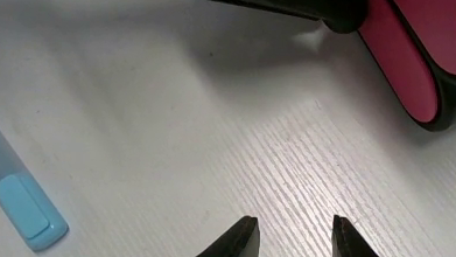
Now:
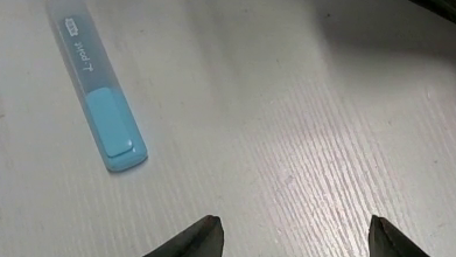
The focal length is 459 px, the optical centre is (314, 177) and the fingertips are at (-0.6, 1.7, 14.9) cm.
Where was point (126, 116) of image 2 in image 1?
[37, 196]
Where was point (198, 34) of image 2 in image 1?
[85, 100]
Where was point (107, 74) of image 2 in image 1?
[12, 161]
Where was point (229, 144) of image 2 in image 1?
[142, 197]
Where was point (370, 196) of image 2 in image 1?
[284, 212]
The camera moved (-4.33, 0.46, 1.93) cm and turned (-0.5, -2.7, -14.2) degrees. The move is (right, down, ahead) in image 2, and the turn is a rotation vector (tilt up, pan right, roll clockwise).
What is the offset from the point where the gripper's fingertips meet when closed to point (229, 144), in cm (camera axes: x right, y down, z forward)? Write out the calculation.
In image 1: (142, 197)
Lens distortion: small
Corrected for the turn = (142, 197) rotated by (0.5, 2.7, 14.2) degrees = (167, 153)
Parallax in x = 167 - 229 = -62 px
Pixels from centre = 167 - 314 = -147 px
Depth = (focal length × move right - pixels from centre × move ahead) / parallax = (459 × (-4.33) - (-147) × 1.93) / (-62) = (-1987.47 - (-283.71)) / (-62) = -1703.76 / (-62) = 27.5 cm
Right of the camera = (x - centre x) × depth / focal length = (229 - 314) × 27.5 / 459 = -5.1 cm
Down from the camera = (y - centre y) × depth / focal length = (144 - 177) × 27.5 / 459 = -2.0 cm
From the fingertips = (right, down, depth) - fingertips = (-5.1, -2.0, 27.5) - (-0.6, 1.7, 14.9) = (-4.5, -3.7, 12.6) cm
Is that point where the fingertips would close? no
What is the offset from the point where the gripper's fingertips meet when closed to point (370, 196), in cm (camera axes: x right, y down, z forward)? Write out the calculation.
In image 1: (284, 212)
Lens distortion: small
Corrected for the turn = (284, 212) rotated by (0.5, 2.7, 14.2) degrees = (298, 202)
Parallax in x = 298 - 370 = -72 px
Pixels from centre = 298 - 314 = -16 px
Depth = (focal length × move right - pixels from centre × move ahead) / parallax = (459 × (-4.33) - (-16) × 1.93) / (-72) = (-1987.47 - (-30.88)) / (-72) = -1956.59 / (-72) = 27.2 cm
Right of the camera = (x - centre x) × depth / focal length = (370 - 314) × 27.2 / 459 = 3.3 cm
Down from the camera = (y - centre y) × depth / focal length = (196 - 177) × 27.2 / 459 = 1.1 cm
From the fingertips = (right, down, depth) - fingertips = (3.3, 1.1, 27.2) - (-0.6, 1.7, 14.9) = (3.9, -0.6, 12.3) cm
Is that point where the fingertips would close? no
